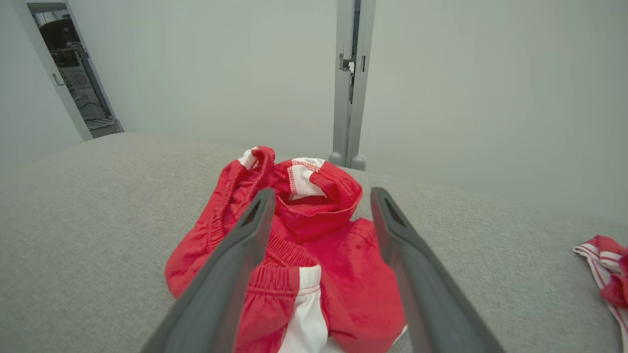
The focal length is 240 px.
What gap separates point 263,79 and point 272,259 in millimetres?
606

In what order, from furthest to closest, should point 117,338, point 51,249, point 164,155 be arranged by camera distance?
point 164,155
point 51,249
point 117,338

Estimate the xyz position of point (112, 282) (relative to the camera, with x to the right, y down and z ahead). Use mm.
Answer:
(-188, 100, 220)

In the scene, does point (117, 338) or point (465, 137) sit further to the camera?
point (465, 137)

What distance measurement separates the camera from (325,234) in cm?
23.3

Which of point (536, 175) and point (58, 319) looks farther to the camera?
point (536, 175)

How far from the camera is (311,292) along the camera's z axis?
16.3 cm

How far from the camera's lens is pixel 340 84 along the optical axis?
61.2cm

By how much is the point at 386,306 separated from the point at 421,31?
53.2cm

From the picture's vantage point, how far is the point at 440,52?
49.9 cm

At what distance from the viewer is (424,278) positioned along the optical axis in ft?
0.22

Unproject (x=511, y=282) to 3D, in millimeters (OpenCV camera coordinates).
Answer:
(187, 101, 223)

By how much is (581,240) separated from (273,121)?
691 millimetres

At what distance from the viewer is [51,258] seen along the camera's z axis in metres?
0.24

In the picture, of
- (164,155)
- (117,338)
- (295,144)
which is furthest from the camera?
(295,144)

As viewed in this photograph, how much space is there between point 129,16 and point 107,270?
34.02 inches

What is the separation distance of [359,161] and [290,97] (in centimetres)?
26.6

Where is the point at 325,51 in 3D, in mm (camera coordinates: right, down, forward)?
(27, -300, 584)

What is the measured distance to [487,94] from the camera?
50.7 centimetres

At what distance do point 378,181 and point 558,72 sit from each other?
0.43 meters

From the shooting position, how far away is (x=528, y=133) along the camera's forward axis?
514mm

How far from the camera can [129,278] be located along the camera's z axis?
8.82 inches

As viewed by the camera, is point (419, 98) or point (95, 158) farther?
point (419, 98)
